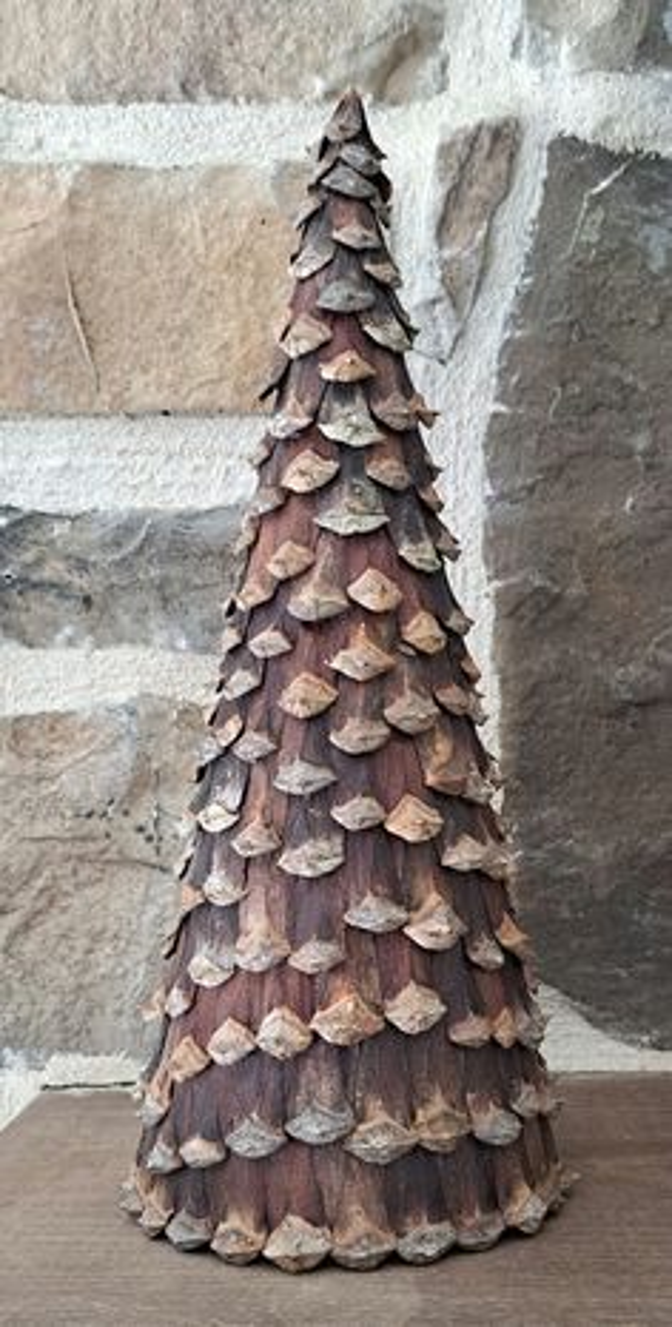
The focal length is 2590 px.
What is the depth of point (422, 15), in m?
0.956
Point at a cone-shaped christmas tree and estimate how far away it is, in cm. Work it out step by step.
Location: (348, 838)
Edges: (348, 95), (348, 1265)
Apparent size = 1265 - 95 = 1170 px
Real size ≈ 35.0 cm
Distance from the camera = focal length · real size / apparent size = 2590 · 35.0 / 1170 = 77.5 cm
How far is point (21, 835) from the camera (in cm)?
97.4
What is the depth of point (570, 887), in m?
0.945
